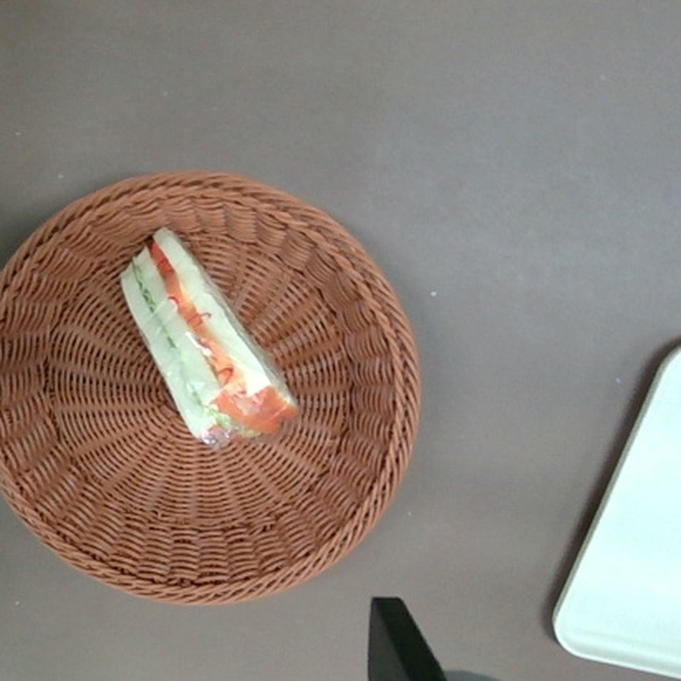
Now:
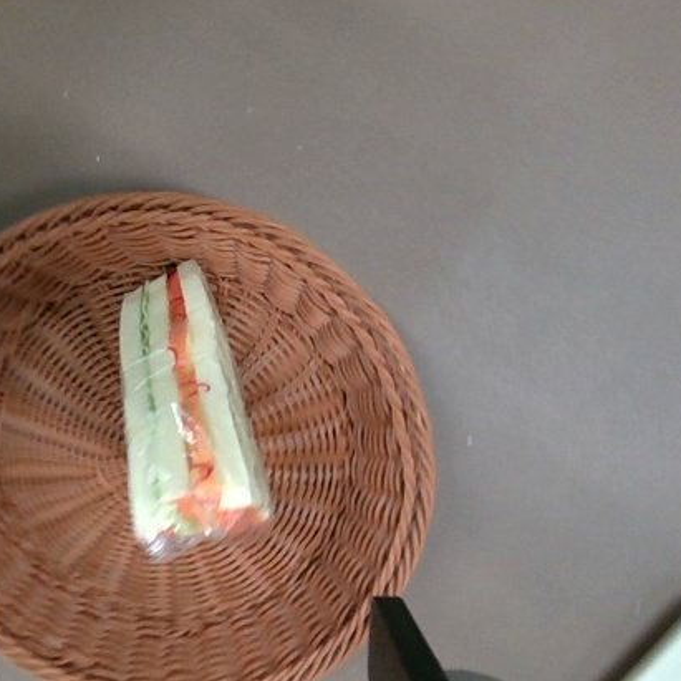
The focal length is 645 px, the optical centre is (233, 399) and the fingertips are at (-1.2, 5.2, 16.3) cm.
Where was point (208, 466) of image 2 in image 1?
[229, 368]
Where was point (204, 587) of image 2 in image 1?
[265, 486]
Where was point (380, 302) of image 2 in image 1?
[319, 205]
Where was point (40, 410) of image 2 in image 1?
[86, 391]
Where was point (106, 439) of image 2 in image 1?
[146, 395]
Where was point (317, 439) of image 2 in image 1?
[311, 334]
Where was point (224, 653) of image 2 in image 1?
[298, 532]
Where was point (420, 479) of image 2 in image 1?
[398, 332]
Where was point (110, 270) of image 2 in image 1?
[102, 260]
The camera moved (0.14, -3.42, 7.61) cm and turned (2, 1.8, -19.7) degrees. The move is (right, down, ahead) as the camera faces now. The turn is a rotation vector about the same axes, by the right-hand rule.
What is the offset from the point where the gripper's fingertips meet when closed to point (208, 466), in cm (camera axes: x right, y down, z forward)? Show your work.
In image 1: (229, 368)
Lens distortion: small
Without the rotation = (229, 368) rotated by (-2, -1.8, 19.7) degrees = (216, 387)
Shift in y = 387 - 466 = -79 px
Pixels from centre = 387 - 399 = -12 px
Depth = (focal length * move down - pixels from centre * move ahead) / shift = (645 * (-3.42) - (-12) * 7.61) / (-79) = (-2205.9 - (-91.32)) / (-79) = -2114.58 / (-79) = 26.8 cm
Right of the camera = (x - centre x) * depth / focal length = (208 - 233) * 26.8 / 645 = -1.0 cm
Down from the camera = (y - centre y) * depth / focal length = (466 - 399) * 26.8 / 645 = 2.8 cm
Offset = (right, down, depth) - fingertips = (-1.0, 2.8, 26.8) - (-1.2, 5.2, 16.3) = (0.2, -2.4, 10.5) cm
Would the fingertips close on that exact spot? no
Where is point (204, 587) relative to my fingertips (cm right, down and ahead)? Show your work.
In image 1: (265, 486)
Lens distortion: small
Without the rotation = (265, 486) rotated by (-2, -1.8, 19.7) degrees = (210, 511)
Shift in y = 511 - 587 = -76 px
Pixels from centre = 511 - 399 = 112 px
Depth = (focal length * move down - pixels from centre * move ahead) / shift = (645 * (-3.42) - 112 * 7.61) / (-76) = (-2205.9 - 852.32) / (-76) = -3058.22 / (-76) = 40.2 cm
Right of the camera = (x - centre x) * depth / focal length = (204 - 233) * 40.2 / 645 = -1.8 cm
Down from the camera = (y - centre y) * depth / focal length = (587 - 399) * 40.2 / 645 = 11.7 cm
Offset = (right, down, depth) - fingertips = (-1.8, 11.7, 40.2) - (-1.2, 5.2, 16.3) = (-0.6, 6.5, 23.9) cm
Would the fingertips close on that exact spot? no
